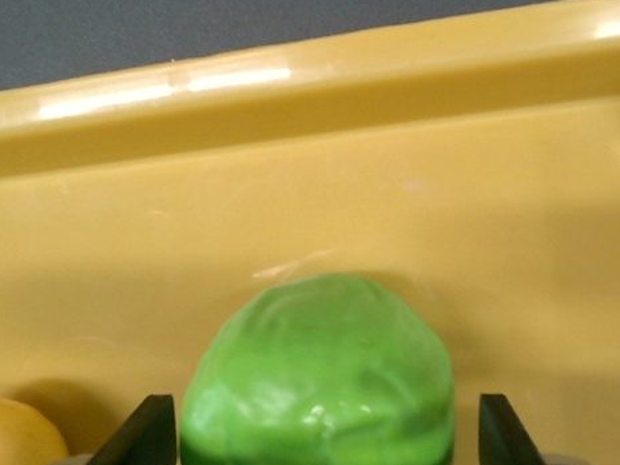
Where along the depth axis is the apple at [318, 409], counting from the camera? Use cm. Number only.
11.4
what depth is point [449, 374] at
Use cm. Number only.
14.1
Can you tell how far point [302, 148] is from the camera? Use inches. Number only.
6.9
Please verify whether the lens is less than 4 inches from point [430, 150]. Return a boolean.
false
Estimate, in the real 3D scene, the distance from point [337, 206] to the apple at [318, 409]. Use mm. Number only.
79
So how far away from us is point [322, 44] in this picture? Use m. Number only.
0.145
